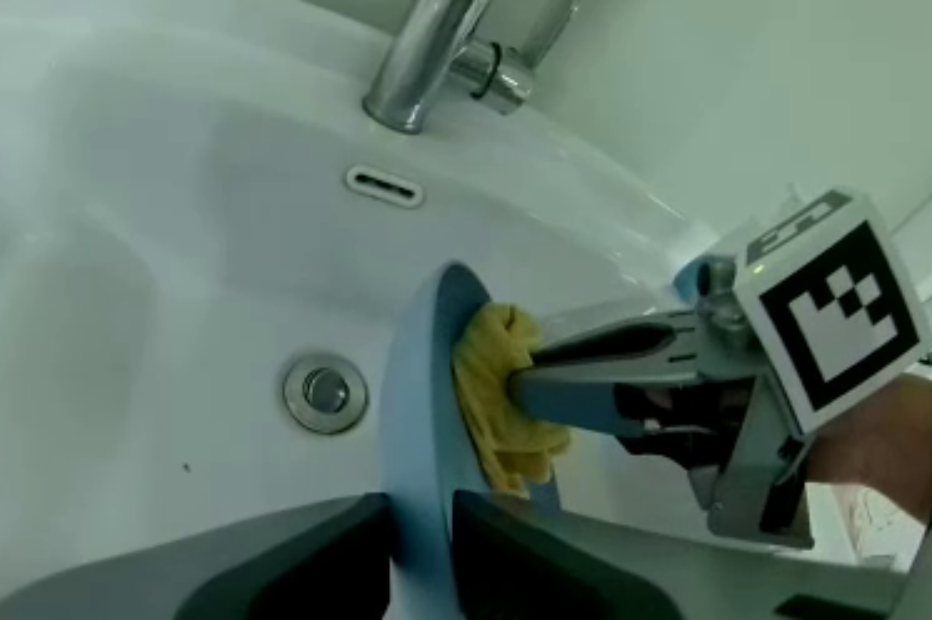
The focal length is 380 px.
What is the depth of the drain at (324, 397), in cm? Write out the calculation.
True size ≈ 5.9 cm
Endpoints: (324, 353), (324, 433)
Apparent size = 433 − 353 = 80 px
Distance from the camera = focal length × true size / apparent size = 380 × 5.9 / 80 = 28.0 cm
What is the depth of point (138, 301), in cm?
23.1
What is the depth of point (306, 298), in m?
0.285
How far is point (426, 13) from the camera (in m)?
0.195
